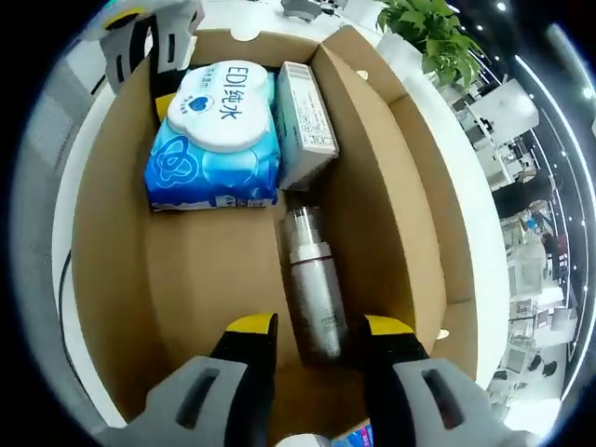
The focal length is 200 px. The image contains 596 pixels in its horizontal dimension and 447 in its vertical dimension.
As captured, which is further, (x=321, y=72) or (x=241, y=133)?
(x=321, y=72)

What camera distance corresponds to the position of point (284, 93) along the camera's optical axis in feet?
0.438

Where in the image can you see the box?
[112, 279]

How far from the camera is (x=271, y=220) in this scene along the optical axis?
0.158 meters

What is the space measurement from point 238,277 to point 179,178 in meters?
0.082

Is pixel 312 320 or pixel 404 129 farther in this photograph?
pixel 404 129

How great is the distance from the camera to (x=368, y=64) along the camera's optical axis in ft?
0.536

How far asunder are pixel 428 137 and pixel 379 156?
0.163m

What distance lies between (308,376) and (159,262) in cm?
13.8

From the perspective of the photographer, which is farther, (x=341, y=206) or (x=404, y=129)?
(x=404, y=129)

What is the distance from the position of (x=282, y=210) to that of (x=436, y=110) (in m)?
0.698

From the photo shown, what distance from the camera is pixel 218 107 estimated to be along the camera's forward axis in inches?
3.88

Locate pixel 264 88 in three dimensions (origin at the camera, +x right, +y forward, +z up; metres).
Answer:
(-0.039, 0.123, 0.111)

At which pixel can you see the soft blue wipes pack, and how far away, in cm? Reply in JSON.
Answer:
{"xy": [216, 130], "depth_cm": 9.5}

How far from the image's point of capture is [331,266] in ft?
0.453

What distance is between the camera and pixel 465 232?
0.582ft

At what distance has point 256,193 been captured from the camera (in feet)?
0.406

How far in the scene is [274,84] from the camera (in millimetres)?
146

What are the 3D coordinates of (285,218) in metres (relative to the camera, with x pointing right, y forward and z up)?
(-0.023, 0.157, 0.008)

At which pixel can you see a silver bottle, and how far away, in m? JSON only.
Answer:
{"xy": [312, 289], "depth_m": 0.129}
